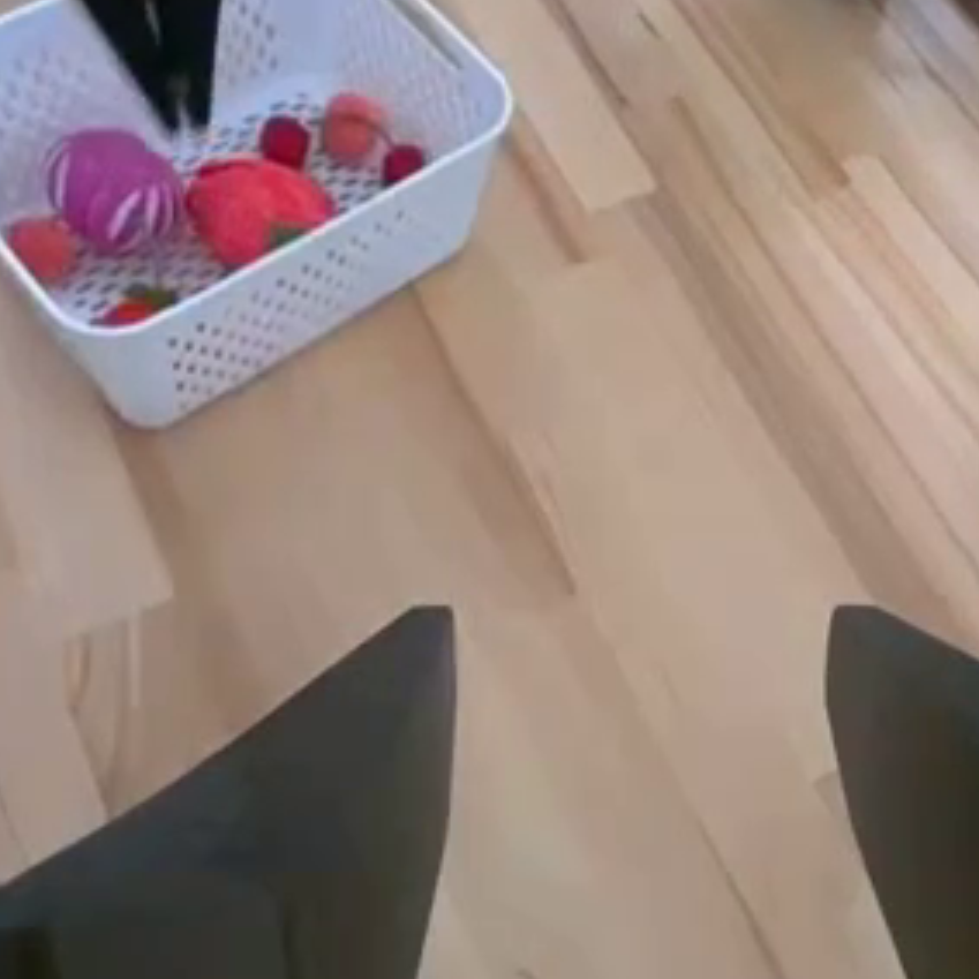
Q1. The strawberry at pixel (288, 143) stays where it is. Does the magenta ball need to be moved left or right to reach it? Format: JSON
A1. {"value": "right"}

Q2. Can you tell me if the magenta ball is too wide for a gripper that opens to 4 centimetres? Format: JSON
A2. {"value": true}

